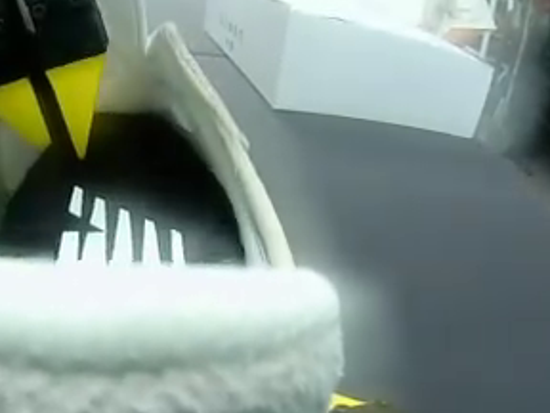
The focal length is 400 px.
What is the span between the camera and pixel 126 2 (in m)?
0.120

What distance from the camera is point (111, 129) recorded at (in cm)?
13.1

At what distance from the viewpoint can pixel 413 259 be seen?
0.243 meters

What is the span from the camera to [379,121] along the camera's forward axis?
0.431m

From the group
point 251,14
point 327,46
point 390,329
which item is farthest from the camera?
point 251,14

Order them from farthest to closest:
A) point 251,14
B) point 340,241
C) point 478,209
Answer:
point 251,14
point 478,209
point 340,241

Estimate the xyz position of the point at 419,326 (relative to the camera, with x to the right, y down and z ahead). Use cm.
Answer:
(8.0, 5.9, 19.9)

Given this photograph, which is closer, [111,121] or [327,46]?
[111,121]

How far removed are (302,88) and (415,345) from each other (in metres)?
0.267

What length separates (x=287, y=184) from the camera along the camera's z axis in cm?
27.6

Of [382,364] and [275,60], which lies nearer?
[382,364]

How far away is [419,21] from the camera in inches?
47.21

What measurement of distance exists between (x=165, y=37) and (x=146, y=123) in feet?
0.103

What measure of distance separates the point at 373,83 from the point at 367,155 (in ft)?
0.330

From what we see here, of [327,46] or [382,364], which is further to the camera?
[327,46]

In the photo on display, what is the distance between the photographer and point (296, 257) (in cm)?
21.8

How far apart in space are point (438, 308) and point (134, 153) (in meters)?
0.181

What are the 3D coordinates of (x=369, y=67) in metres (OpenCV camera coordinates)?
(0.104, -0.137, 0.388)

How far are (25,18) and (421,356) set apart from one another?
215 mm

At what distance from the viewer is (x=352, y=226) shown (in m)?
0.255

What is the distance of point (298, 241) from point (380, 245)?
0.056 meters

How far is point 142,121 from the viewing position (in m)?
0.134

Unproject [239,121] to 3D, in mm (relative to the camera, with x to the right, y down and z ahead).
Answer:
(-29, -74, 347)
